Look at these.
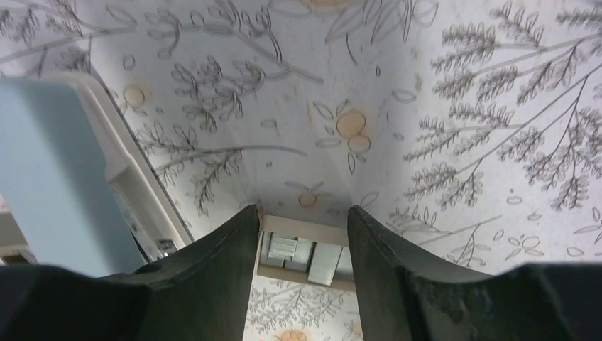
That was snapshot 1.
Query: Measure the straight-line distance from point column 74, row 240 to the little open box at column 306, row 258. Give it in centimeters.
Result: 10.1 cm
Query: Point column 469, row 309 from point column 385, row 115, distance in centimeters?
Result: 9.6 cm
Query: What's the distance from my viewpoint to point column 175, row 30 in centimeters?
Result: 11.9 cm
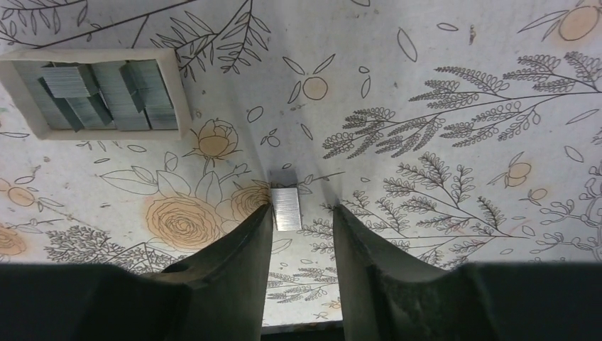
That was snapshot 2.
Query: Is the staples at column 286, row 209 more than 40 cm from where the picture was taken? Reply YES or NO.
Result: NO
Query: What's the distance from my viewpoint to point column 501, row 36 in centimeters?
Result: 10.3 cm
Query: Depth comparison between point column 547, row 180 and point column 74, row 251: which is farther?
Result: point column 74, row 251
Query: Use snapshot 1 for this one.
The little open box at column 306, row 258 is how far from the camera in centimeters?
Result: 16.2 cm
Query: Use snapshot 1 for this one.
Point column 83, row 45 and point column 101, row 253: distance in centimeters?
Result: 8.3 cm
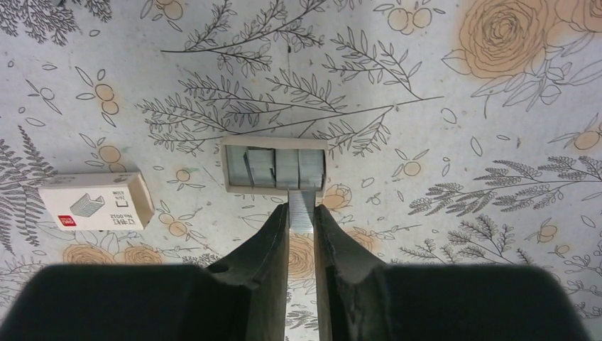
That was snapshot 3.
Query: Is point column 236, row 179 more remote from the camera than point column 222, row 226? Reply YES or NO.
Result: NO
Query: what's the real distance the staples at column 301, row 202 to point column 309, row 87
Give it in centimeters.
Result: 6.4 cm
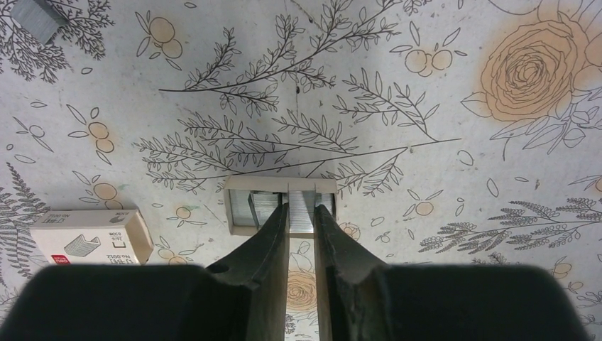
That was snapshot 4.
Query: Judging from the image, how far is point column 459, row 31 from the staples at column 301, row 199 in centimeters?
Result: 9.7 cm
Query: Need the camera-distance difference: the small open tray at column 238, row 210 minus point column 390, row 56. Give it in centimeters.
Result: 3.0 cm
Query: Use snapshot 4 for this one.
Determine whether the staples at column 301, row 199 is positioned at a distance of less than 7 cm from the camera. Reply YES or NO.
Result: NO
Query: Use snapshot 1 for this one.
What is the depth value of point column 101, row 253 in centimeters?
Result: 10.8 cm
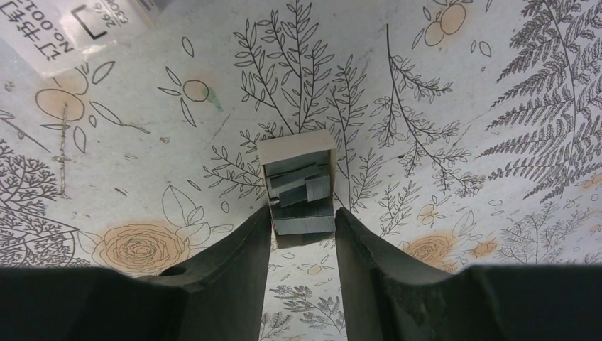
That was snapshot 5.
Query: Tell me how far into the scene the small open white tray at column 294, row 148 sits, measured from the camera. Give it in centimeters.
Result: 11.9 cm
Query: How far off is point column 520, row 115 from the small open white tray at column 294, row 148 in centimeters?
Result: 11.4 cm
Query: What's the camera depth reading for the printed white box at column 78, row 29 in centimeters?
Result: 7.2 cm
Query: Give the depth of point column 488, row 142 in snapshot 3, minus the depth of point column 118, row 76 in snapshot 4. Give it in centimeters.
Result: 2.8 cm
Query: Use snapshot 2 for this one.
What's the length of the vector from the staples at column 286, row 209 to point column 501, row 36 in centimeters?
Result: 10.9 cm
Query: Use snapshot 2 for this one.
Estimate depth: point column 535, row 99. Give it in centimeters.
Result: 11.7 cm
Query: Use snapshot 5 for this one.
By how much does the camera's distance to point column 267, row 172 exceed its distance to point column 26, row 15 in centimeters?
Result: 5.4 cm
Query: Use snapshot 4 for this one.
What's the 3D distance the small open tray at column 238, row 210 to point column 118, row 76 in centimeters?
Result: 8.1 cm
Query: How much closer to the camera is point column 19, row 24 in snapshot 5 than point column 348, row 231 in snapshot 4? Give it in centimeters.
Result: 10.5 cm
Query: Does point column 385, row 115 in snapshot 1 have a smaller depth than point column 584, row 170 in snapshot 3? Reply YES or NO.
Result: YES
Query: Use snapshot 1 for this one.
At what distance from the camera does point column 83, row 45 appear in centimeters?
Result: 12.3 cm
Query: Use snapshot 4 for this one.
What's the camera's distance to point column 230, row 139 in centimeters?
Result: 14.8 cm
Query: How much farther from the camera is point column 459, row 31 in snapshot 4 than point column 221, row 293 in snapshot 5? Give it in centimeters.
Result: 5.7 cm
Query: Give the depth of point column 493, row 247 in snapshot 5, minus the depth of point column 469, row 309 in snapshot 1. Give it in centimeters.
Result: 18.5 cm
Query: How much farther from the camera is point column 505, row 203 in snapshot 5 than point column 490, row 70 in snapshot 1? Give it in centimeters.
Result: 7.5 cm
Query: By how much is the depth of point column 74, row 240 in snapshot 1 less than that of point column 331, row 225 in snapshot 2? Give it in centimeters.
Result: 5.2 cm
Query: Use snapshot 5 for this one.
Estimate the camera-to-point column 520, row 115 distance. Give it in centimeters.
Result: 14.8 cm
